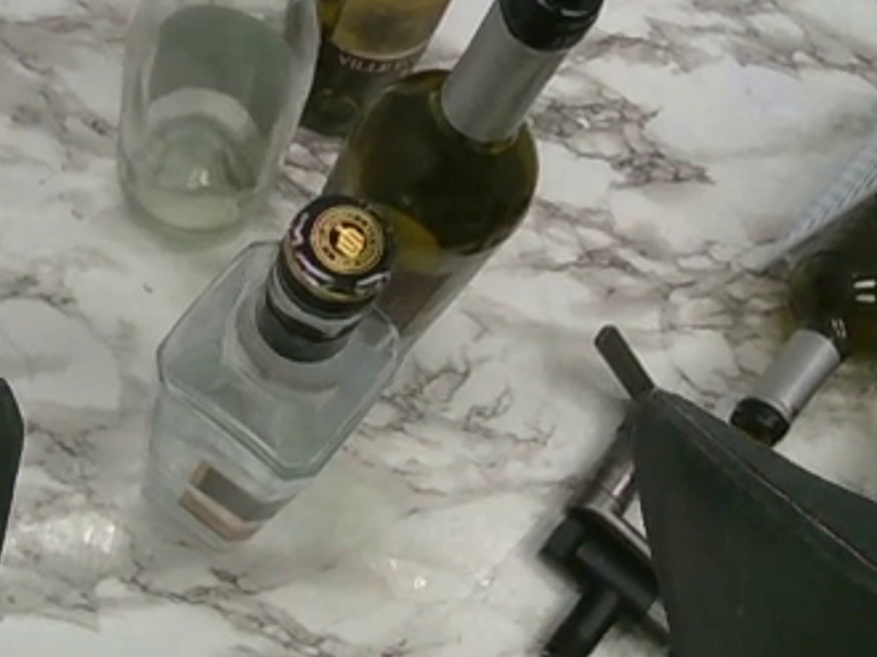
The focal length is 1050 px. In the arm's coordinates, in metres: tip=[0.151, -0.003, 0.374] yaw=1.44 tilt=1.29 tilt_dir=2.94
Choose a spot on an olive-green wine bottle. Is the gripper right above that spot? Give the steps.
Olive-green wine bottle: at (437, 158)
Where the gripper would land: (153, 637)
Error right in the image ≈ 0.071 m
Error up in the image ≈ 0.141 m
Image right, in the arm's axes = (cos(yaw), sin(yaw)) = (cos(1.44), sin(1.44)) = (0.130, 0.991)
Image up, in the arm's axes = (-sin(yaw), cos(yaw)) = (-0.991, 0.130)
Move = error right · image right + error up · image up = 0.071 · (0.130, 0.991) + 0.141 · (-0.991, 0.130) = (-0.131, 0.089) m
Target = tip + move = (0.151, -0.003) + (-0.131, 0.089) = (0.020, 0.086) m
Distance to move = √((-0.131)² + 0.089²) = 0.158 m
Lined up (within 0.02 m)? 0.158 ≥ 0.02, so no
